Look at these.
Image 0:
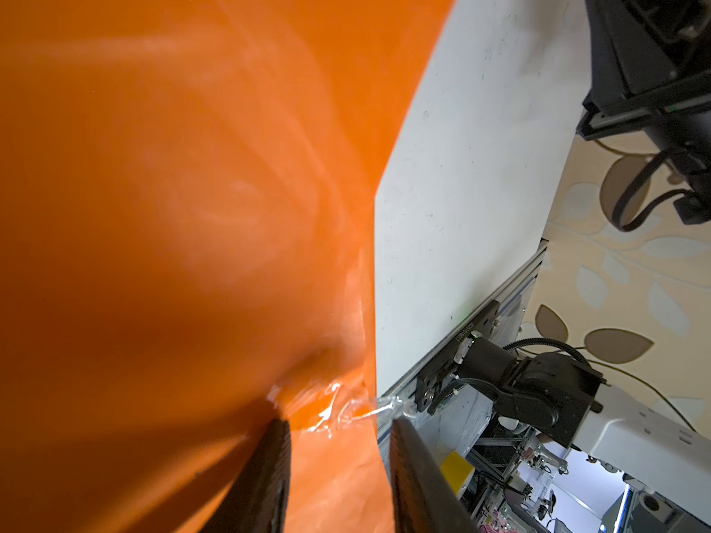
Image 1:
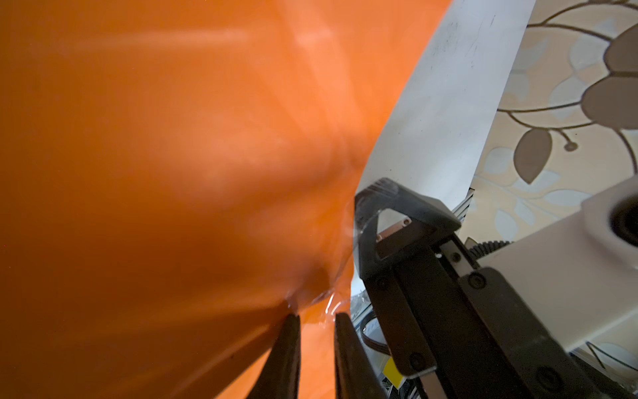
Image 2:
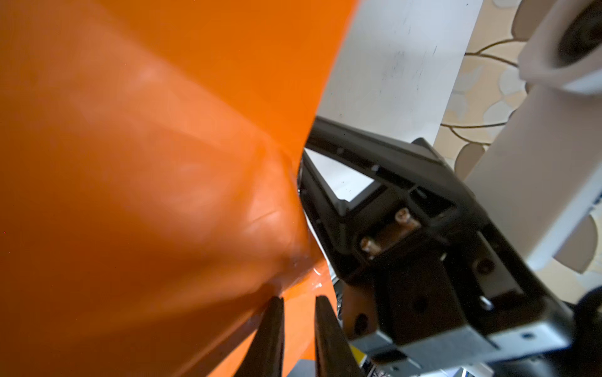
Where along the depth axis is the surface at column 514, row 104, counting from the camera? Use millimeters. 418 millimetres
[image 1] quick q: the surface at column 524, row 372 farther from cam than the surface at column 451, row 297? no
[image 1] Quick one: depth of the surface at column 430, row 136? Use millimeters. 280 millimetres
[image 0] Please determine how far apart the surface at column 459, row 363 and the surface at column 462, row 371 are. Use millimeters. 9 millimetres
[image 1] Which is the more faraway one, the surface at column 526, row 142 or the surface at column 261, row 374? the surface at column 526, row 142
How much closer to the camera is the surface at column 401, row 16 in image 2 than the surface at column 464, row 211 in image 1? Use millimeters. 365 millimetres
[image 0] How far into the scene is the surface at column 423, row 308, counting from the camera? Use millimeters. 302 millimetres
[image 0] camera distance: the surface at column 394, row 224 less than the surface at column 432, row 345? yes
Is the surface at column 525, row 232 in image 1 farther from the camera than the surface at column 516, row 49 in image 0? yes
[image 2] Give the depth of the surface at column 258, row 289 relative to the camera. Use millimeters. 94 millimetres
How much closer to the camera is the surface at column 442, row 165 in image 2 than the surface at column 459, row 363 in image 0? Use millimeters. 303 millimetres
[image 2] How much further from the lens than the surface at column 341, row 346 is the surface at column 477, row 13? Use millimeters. 295 millimetres
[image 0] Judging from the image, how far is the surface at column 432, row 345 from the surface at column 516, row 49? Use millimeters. 279 millimetres
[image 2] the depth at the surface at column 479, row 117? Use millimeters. 461 millimetres
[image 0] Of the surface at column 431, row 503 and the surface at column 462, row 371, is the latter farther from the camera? yes
